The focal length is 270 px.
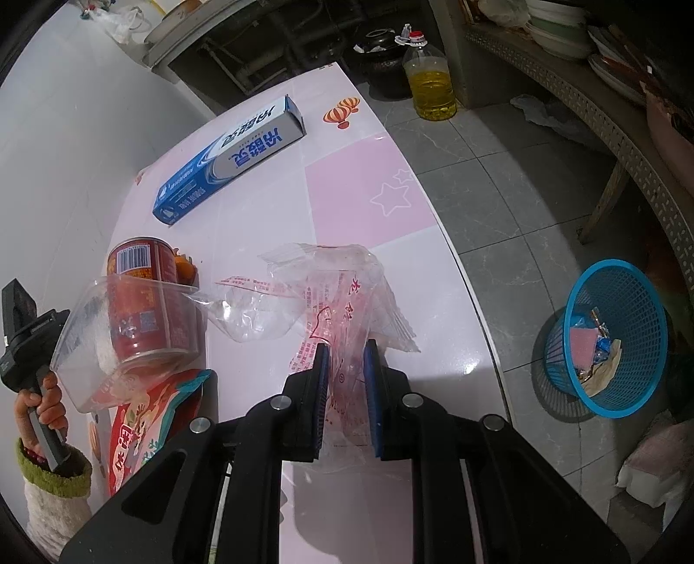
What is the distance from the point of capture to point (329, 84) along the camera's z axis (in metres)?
0.26

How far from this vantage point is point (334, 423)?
0.12 meters

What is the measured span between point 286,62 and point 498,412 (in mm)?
1555

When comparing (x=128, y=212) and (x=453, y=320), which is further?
(x=128, y=212)

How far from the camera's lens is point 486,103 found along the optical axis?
0.72m

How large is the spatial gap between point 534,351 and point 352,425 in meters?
0.54

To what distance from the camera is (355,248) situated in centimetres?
15.2

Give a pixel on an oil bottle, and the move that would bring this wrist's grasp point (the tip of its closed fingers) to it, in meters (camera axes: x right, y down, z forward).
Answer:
(432, 83), offset (0.300, -0.729, 0.545)

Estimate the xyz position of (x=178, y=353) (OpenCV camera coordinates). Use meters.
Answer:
(-0.110, 0.045, 0.149)

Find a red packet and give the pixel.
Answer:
[143, 421]

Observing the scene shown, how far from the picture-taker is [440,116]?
77.7 centimetres

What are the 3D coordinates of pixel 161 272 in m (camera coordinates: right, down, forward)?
(-0.131, -0.010, 0.159)

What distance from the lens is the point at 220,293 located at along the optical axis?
0.18m

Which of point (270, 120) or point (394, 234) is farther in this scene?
point (270, 120)

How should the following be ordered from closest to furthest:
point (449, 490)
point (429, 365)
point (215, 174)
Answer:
point (449, 490) → point (429, 365) → point (215, 174)

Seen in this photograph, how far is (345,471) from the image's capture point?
10.9cm

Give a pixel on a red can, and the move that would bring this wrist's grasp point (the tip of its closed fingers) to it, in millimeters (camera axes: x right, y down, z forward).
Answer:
(148,295), offset (-128, -31, 11)

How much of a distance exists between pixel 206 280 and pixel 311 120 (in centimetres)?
18.3

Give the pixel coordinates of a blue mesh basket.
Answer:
(607, 339)

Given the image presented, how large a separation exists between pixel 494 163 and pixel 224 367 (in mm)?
837

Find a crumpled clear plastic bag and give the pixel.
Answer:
(338, 295)

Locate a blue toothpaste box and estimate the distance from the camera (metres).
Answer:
(230,156), 0.219 metres

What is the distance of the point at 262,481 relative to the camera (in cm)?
4.6
